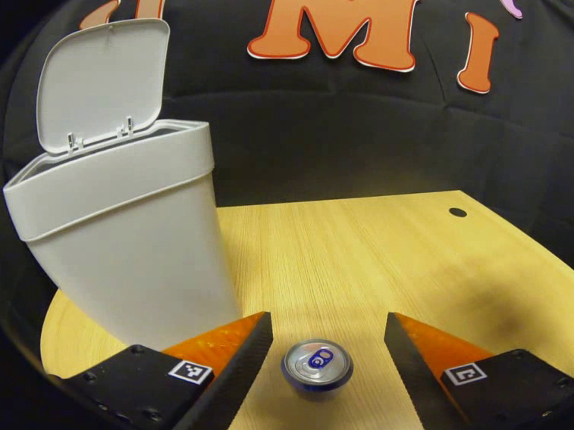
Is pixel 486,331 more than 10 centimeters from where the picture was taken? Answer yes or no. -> Yes.
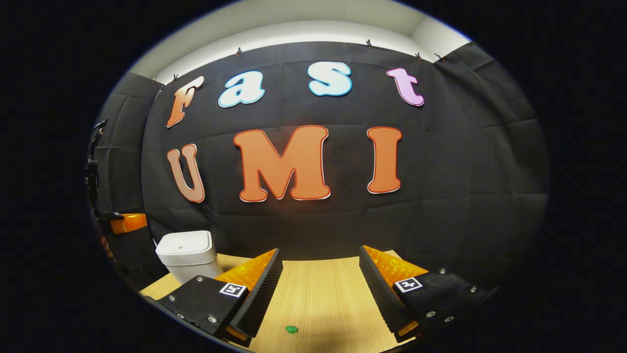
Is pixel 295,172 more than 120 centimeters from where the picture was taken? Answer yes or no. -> No.
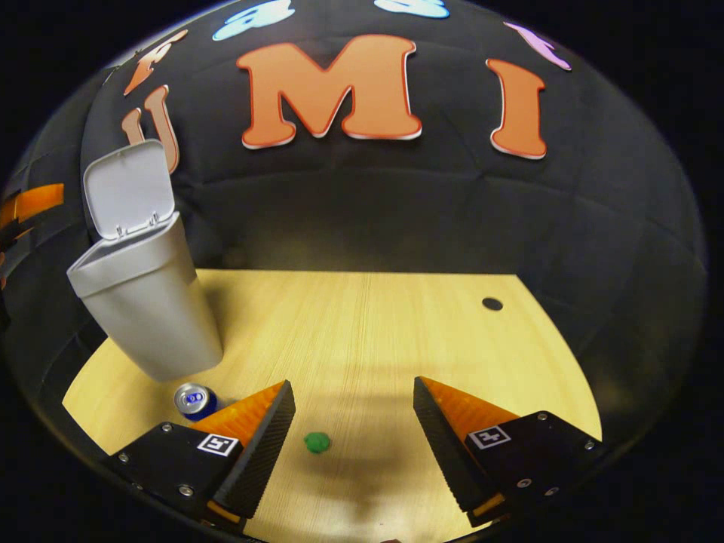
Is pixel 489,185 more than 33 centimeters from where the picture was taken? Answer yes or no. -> Yes.
